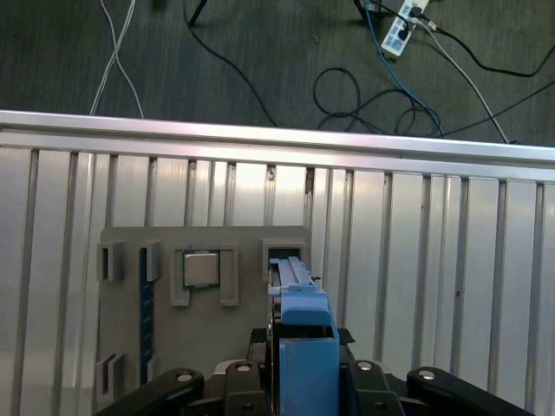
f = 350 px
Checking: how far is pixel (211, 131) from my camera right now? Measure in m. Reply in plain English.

I'd say 0.348 metres.

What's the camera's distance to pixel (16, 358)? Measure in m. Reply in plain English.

The depth is 0.341 metres.

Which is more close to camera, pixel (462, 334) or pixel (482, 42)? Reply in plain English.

Pretty sure it's pixel (462, 334).

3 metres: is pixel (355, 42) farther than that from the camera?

no

